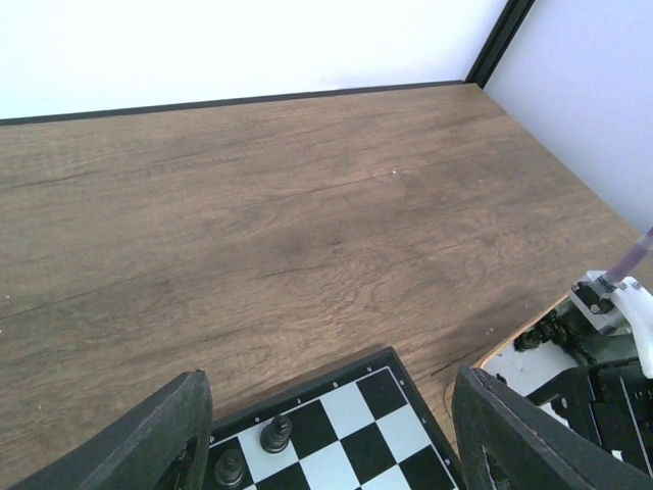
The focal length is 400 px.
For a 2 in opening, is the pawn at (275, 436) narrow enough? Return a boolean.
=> True
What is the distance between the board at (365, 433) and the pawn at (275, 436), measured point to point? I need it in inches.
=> 2.7
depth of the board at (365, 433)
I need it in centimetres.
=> 28.8
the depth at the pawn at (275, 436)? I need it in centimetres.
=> 26.1
